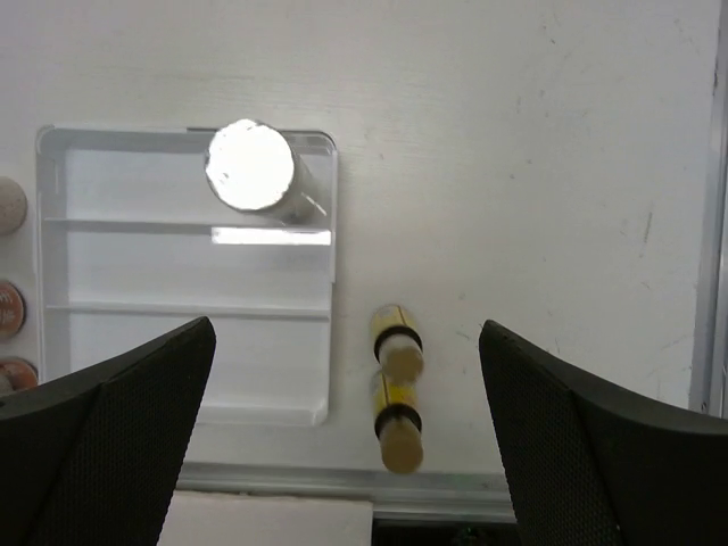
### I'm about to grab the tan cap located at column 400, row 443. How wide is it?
2.6 centimetres

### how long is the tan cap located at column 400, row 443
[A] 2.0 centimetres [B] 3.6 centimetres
B

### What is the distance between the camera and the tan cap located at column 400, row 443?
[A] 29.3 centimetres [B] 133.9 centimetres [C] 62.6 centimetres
A

